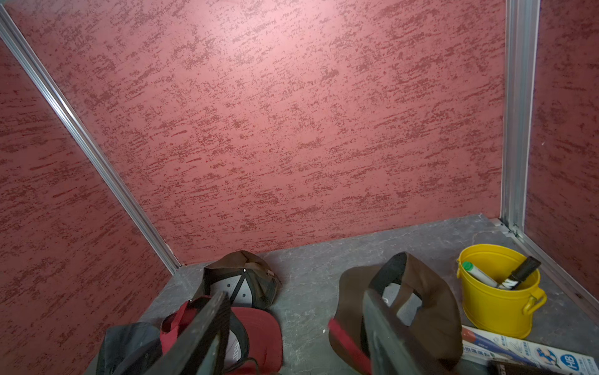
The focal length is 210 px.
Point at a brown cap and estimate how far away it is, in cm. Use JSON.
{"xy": [240, 275], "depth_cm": 66.7}
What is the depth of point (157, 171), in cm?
74.1
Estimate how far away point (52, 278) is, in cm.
59.9
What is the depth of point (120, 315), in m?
0.73
